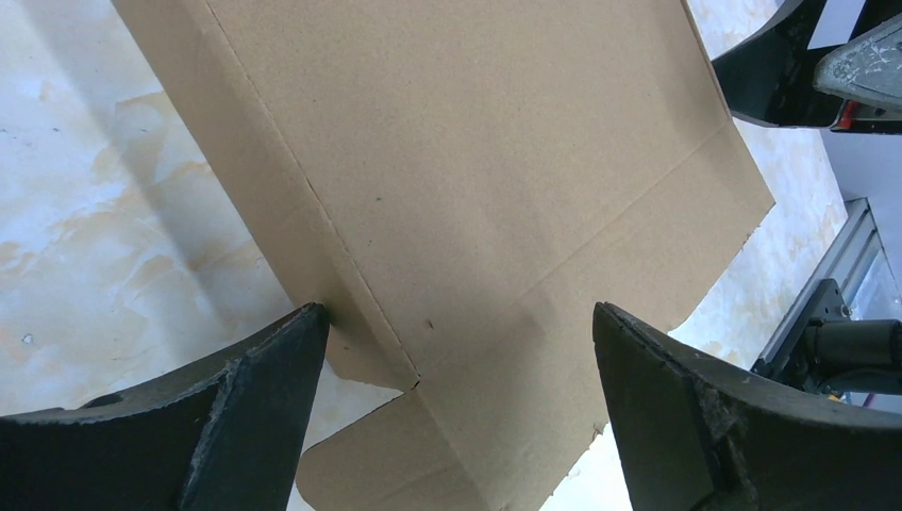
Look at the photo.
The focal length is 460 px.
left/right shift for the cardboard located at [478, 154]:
7 mm to the right
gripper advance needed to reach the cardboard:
49 mm
